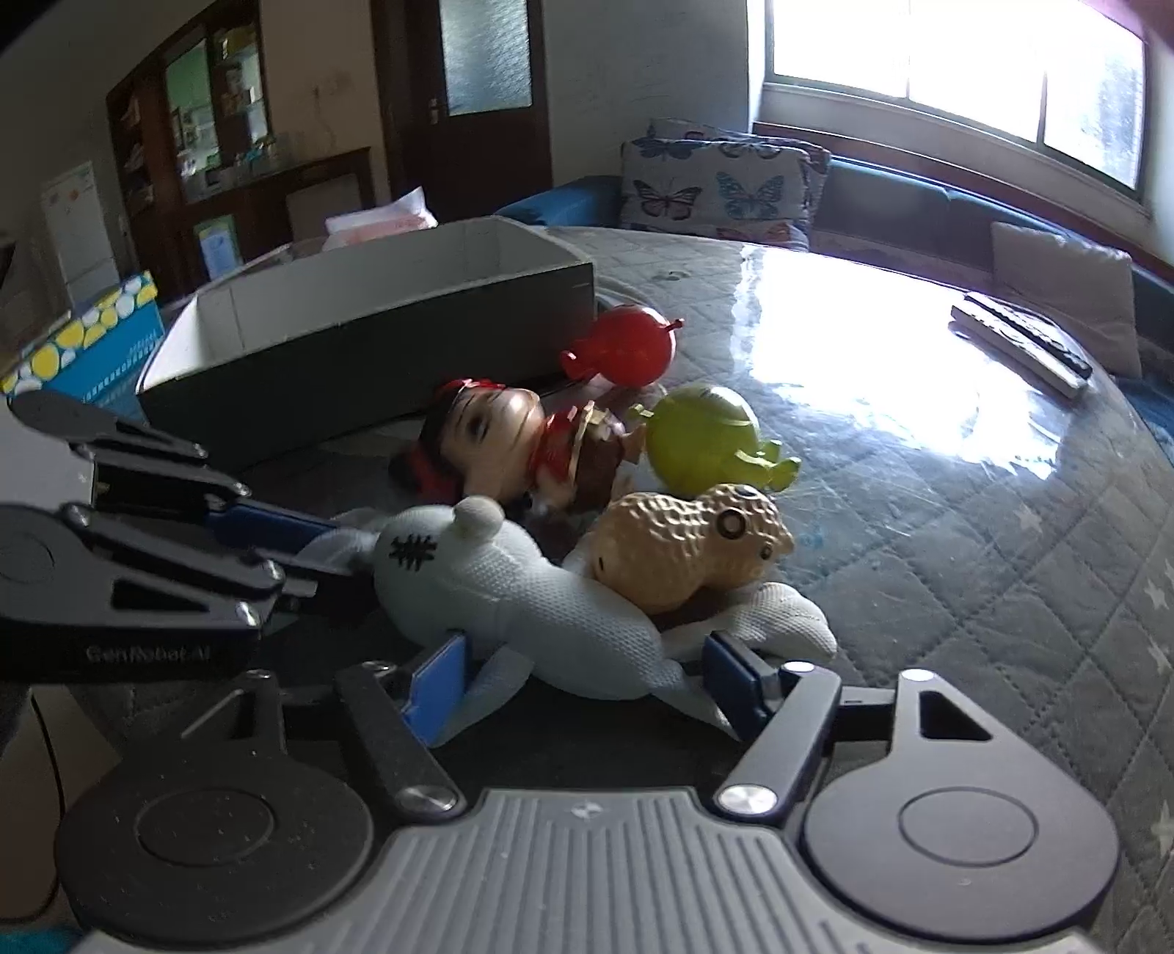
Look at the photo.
What's nearer the camera in this picture, the grey cardboard container or the white plush at pixel (462, 568)?
The white plush

I'm about to grab the small red toy at pixel (629, 346). How wide is it? Use cm.
5.3 centimetres

How far is the grey cardboard container at pixel (307, 346) to the white plush at pixel (462, 568)? Use cm.
18.0 centimetres

